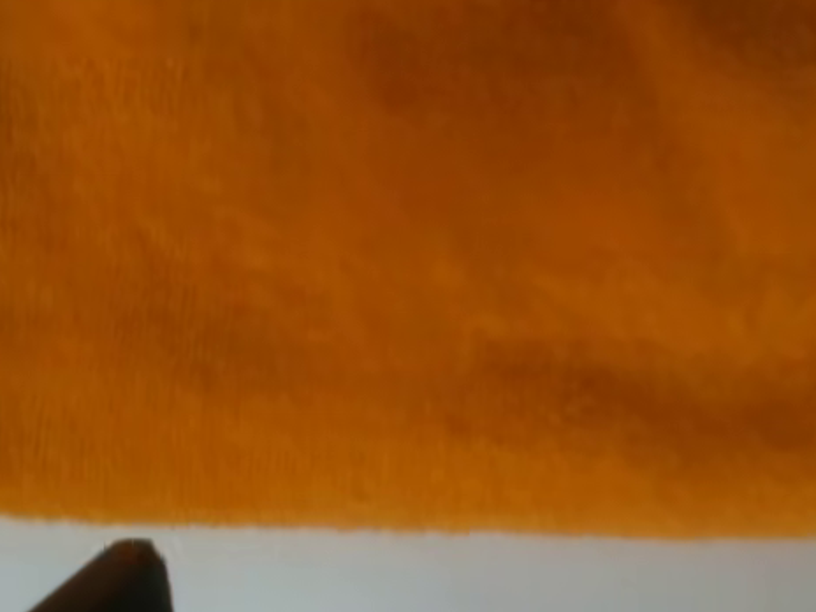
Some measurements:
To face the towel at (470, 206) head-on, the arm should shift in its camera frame up.
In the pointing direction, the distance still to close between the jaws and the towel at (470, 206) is 2.5 inches.
